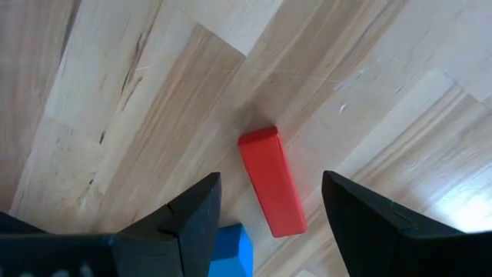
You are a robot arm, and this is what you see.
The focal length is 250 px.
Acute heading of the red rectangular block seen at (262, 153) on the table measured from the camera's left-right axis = 71°
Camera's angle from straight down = 25°
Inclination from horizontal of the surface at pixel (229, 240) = 88°
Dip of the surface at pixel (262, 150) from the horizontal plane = 3°
